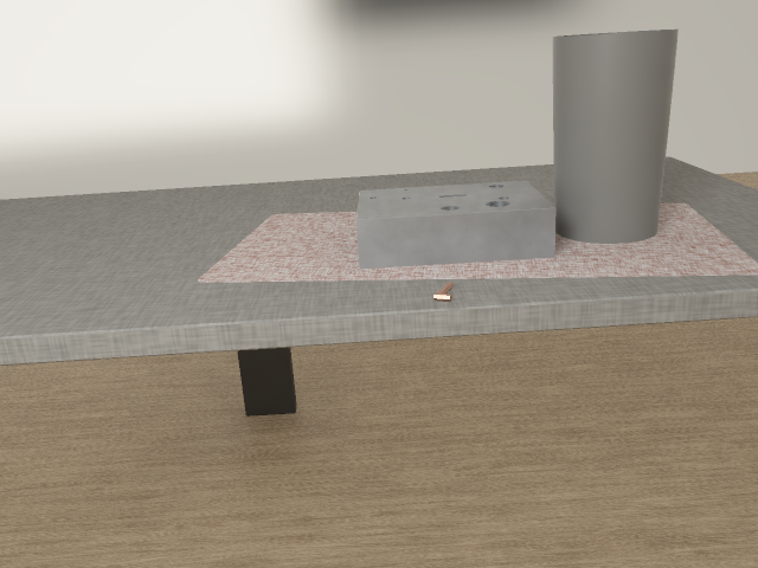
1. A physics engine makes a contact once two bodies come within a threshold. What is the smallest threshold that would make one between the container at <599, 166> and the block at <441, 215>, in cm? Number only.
2.3
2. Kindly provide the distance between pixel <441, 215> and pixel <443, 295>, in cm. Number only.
12.7
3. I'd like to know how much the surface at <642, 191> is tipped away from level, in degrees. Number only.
88
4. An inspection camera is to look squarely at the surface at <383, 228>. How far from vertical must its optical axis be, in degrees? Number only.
90
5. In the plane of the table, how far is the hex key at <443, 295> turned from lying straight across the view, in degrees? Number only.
66
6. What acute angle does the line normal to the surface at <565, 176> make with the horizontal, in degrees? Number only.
2
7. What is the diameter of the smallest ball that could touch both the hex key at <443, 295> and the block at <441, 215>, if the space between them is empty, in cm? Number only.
7.8
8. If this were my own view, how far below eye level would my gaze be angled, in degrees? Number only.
19
